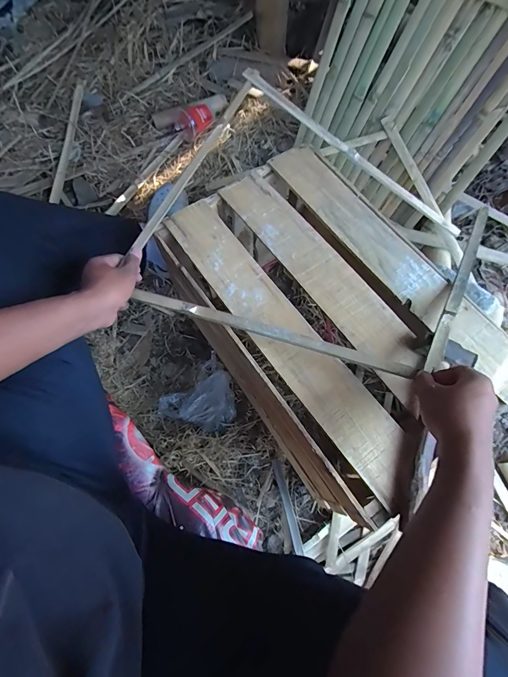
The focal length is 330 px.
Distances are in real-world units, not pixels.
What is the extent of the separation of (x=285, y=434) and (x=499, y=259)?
2.443 ft

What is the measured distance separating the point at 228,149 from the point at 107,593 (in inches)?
43.04

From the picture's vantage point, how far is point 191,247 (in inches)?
23.12

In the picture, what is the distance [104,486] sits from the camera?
1.465 ft

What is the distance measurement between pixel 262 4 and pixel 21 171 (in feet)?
2.868

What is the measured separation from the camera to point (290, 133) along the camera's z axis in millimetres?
1062

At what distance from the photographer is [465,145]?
2.528ft

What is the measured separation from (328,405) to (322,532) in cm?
39.6

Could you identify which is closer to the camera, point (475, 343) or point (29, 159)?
point (475, 343)

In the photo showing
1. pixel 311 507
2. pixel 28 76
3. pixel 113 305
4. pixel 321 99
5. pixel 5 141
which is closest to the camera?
pixel 113 305

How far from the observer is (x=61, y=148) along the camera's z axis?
3.353 ft

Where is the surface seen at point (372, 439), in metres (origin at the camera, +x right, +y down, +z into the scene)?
(0.166, 0.142, 0.468)

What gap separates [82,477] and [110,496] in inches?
1.86

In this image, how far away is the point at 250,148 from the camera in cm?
106.6

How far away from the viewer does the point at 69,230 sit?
1.893 ft

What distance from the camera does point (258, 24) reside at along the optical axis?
105.4 cm

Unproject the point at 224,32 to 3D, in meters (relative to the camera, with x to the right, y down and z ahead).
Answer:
(-0.092, -0.945, 1.028)

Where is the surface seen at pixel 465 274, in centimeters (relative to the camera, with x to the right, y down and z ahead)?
(36.1, -11.0, 56.8)

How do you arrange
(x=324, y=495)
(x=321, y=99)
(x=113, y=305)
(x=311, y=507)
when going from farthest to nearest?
(x=321, y=99) → (x=311, y=507) → (x=324, y=495) → (x=113, y=305)

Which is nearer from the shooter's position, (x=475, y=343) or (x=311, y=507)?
(x=475, y=343)

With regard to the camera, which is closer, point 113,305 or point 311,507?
point 113,305

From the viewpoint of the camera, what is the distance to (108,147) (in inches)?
39.94

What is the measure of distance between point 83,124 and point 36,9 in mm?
639
